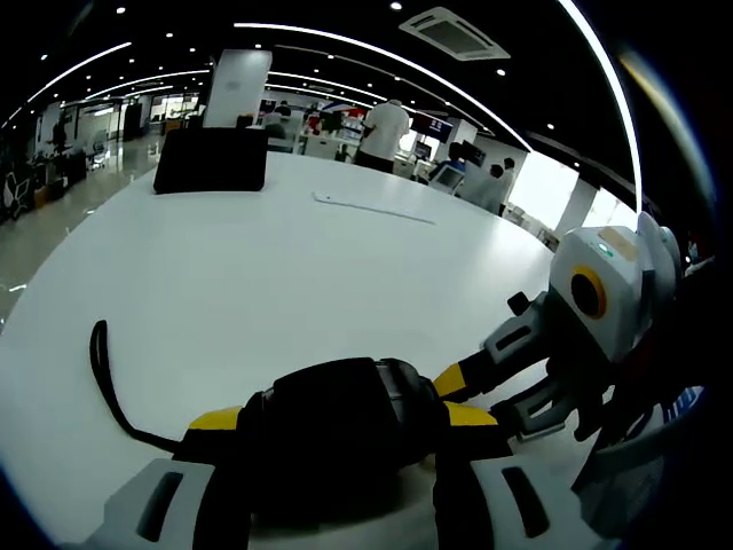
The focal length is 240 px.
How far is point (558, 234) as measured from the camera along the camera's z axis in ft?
12.335

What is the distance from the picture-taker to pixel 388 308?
9.71 inches

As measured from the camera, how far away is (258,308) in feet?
0.647

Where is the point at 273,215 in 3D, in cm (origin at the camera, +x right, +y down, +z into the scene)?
(-11.9, -10.9, 33.9)

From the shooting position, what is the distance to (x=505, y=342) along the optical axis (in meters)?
0.144

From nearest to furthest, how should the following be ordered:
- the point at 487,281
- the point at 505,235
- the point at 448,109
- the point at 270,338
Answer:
the point at 270,338, the point at 487,281, the point at 505,235, the point at 448,109

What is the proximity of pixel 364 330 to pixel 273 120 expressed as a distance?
3.017 meters

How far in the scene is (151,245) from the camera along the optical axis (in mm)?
210

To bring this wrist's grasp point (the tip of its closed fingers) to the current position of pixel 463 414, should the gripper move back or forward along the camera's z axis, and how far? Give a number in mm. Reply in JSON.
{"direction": "back", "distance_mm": 29}

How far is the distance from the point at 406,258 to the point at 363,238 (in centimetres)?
7.0

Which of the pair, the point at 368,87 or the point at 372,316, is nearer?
the point at 372,316

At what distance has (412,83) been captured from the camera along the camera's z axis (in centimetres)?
380.9

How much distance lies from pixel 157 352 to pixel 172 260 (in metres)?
0.116

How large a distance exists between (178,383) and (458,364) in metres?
0.192

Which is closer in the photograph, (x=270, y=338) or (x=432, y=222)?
(x=270, y=338)

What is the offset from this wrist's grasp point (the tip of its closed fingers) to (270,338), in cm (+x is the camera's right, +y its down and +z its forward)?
(-6.7, -2.1, 6.2)

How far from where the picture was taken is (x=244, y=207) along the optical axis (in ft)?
1.105

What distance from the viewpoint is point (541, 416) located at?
0.098m

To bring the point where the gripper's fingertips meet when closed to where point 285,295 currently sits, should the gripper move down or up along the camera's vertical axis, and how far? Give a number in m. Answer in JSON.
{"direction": "up", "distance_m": 0.053}

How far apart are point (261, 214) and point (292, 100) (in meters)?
7.038

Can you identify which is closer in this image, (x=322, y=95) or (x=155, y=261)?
(x=155, y=261)

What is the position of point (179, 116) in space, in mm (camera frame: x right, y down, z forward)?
(-3874, -3851, 3322)

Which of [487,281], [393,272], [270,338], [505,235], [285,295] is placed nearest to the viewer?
[270,338]

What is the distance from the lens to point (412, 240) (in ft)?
1.363

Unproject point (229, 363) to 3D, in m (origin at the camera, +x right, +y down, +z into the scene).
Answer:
(-0.086, 0.052, 0.150)

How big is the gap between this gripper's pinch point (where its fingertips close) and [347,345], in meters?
0.081

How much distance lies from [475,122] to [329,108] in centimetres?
392.9
